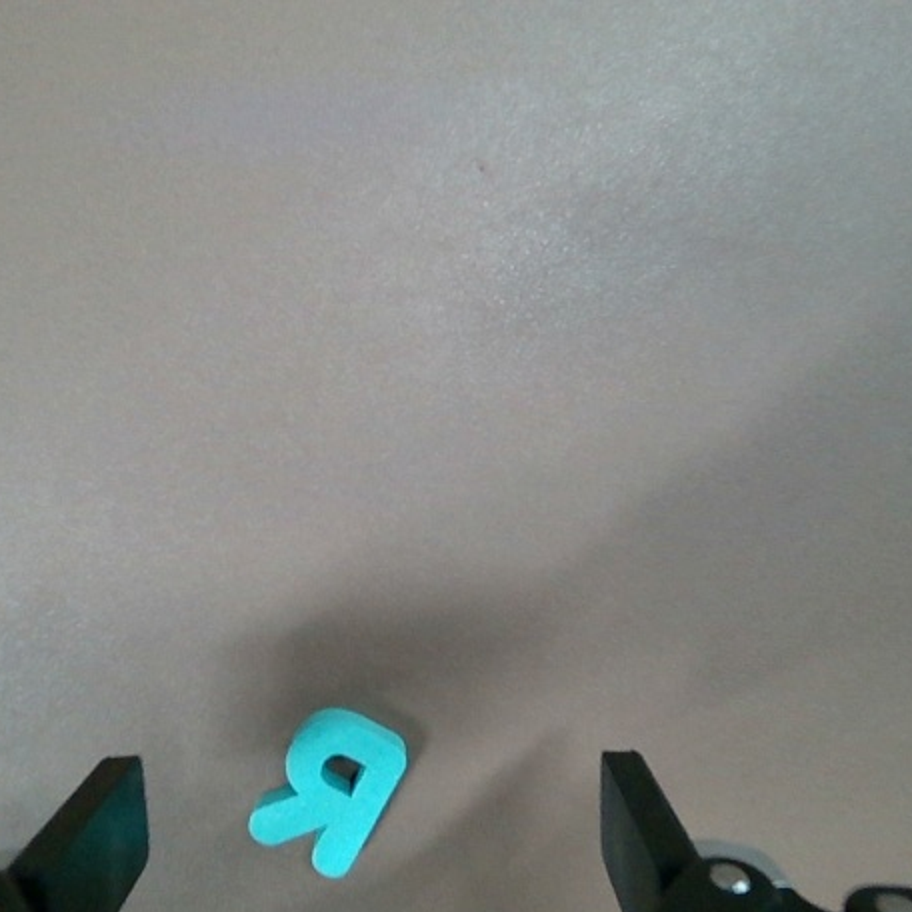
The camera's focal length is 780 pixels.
* **fingers to the teal uppercase letter at (x=327, y=805) forward along the tool axis:** 9 mm
* **the teal uppercase letter at (x=327, y=805) lateral side vs the fingertips:** Left
